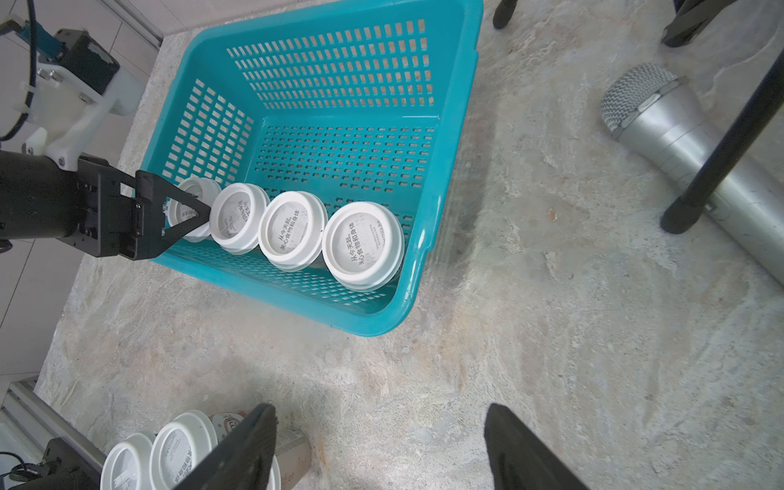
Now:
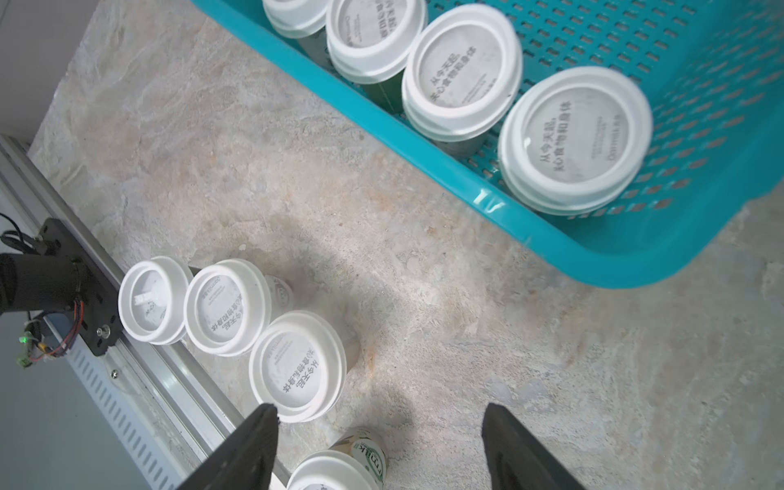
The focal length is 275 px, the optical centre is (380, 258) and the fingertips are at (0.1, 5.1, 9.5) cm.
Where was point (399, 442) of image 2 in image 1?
out of view
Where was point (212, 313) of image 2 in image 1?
[174, 466]
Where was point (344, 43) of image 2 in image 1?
[223, 237]
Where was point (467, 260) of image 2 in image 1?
[364, 336]
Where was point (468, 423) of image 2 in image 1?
[410, 477]
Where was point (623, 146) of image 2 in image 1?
[384, 236]
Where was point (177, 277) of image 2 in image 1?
[144, 446]
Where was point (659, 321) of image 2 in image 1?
[503, 325]
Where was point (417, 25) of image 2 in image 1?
[262, 210]
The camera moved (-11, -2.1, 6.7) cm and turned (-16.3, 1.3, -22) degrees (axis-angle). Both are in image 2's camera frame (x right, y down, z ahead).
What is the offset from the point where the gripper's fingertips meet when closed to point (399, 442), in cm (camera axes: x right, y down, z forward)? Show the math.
Same point in image 1: out of view, so can't triangulate
Depth ≈ 24.3 cm
Right of the camera ≈ 1.7 cm
Down from the camera ≈ 15.2 cm
From the fingertips = (right, down, depth) - fingertips = (1.7, 15.2, 24.3) - (0.1, 5.1, 9.5) = (1.6, 10.1, 14.8) cm
If I closed now, would that point be between the fingertips? no
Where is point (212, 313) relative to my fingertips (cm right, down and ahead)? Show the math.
Same point in image 1: (174, 466)
Lens distortion: small
Corrected for the turn = (174, 466) rotated by (16.3, -1.3, 22) degrees = (145, 288)
Disparity in x = 145 - 212 = -67 px
Pixels from centre = 145 - 380 = -235 px
Depth = (focal length × move right - pixels from centre × move ahead) / disparity = (275 × (-11) - (-235) × 6.7) / (-67) = (-3025 - (-1574.5)) / (-67) = -1450.5 / (-67) = 21.6 cm
Right of the camera ≈ -13.2 cm
Down from the camera ≈ 4.0 cm
From the fingertips = (right, down, depth) - fingertips = (-13.2, 4.0, 21.6) - (0.1, 5.1, 9.5) = (-13.3, -1.1, 12.1) cm
If I closed now, would that point be between the fingertips? no
